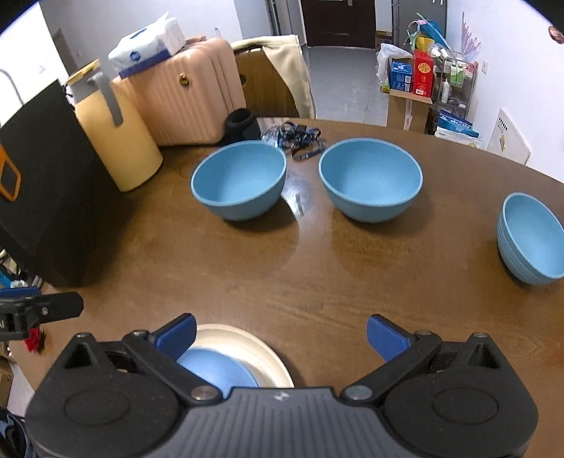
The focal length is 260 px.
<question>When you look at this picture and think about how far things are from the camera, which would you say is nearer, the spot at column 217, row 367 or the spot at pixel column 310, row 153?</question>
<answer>The spot at column 217, row 367 is closest.</answer>
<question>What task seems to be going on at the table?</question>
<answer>A gripper seems to be placing a blue bowl on a plate.</answer>
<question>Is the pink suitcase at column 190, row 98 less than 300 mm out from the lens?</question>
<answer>no</answer>
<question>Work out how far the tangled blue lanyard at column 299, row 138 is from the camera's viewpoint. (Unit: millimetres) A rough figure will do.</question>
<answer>Approximately 495 mm.</answer>
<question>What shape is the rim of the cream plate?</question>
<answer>Round, like a circle</answer>
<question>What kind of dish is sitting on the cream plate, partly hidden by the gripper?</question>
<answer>Bowl</answer>
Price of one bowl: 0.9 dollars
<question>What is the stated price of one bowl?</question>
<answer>One bowl costs 0.9 dollars.</answer>
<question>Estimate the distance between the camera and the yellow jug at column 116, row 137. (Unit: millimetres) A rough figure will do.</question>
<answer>Estimated at 424 mm.</answer>
